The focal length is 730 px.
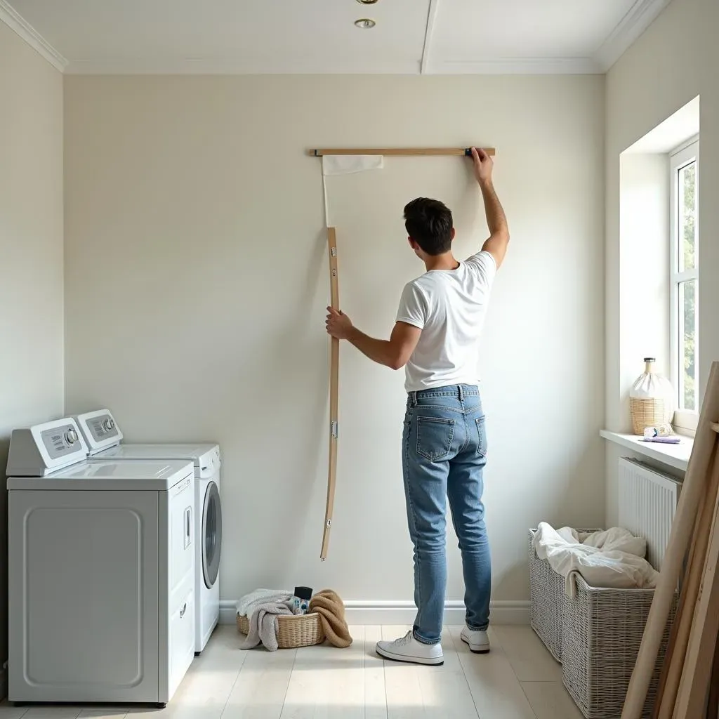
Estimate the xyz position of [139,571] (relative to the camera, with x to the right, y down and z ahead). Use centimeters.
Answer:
(-70, 67, 231)

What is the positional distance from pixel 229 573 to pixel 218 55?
213cm

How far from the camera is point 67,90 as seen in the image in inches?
120

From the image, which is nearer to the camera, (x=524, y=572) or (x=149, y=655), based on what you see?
(x=149, y=655)

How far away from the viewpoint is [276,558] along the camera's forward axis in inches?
120

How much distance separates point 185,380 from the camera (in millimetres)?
3053

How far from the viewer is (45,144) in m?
2.88

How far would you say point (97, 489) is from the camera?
230 cm

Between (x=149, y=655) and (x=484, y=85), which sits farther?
(x=484, y=85)

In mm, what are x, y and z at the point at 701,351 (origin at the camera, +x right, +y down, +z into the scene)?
(1046, -25, 2234)

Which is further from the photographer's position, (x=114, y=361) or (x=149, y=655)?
(x=114, y=361)

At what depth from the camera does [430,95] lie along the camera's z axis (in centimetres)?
303

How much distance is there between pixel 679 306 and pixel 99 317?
235 centimetres

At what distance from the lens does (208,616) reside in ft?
9.19

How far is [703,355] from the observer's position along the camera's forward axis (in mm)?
2211

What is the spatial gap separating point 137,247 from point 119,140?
1.49 feet

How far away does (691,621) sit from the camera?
1.88 m

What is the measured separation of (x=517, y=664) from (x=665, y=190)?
1.89 m

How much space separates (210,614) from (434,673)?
906 millimetres

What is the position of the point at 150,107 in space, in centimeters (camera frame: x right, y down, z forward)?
(-87, -105, 304)

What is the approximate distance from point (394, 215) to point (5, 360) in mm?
1580
